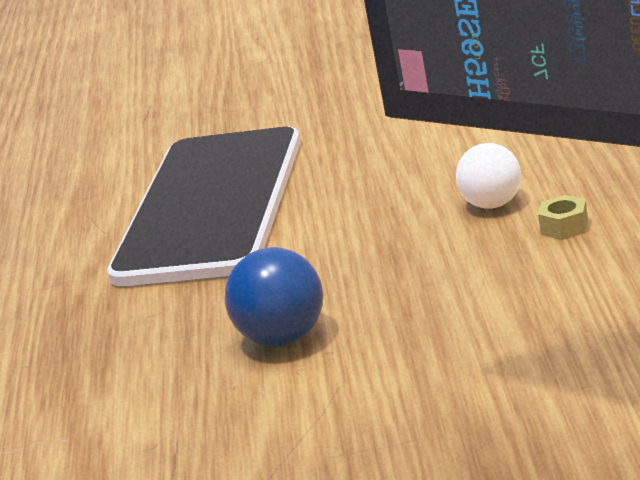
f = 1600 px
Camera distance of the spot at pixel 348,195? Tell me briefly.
Maybe 76.0 centimeters.
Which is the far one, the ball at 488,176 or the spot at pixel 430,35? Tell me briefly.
The more distant is the ball at 488,176.
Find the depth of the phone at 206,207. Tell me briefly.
About 75.9 centimeters from the camera.
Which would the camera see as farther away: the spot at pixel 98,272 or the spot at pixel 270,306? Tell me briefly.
It's the spot at pixel 98,272.
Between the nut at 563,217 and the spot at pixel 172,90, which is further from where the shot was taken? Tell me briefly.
It would be the spot at pixel 172,90.
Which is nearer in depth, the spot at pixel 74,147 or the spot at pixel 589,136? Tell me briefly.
The spot at pixel 589,136 is closest.
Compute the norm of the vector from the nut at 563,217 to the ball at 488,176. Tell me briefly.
I get 4.2 centimeters.
